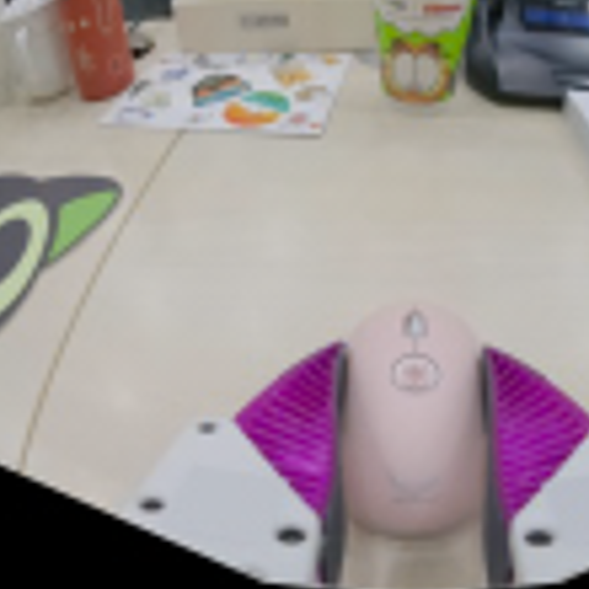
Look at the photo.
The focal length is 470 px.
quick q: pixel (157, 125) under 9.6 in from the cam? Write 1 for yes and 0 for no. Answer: 0
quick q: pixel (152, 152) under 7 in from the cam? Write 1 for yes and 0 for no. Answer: 0
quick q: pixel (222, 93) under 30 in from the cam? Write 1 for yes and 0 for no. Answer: 1
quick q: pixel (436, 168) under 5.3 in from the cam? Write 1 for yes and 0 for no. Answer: 0
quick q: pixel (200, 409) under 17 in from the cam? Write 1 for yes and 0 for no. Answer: 1
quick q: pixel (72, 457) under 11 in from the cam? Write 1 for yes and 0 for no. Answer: 1
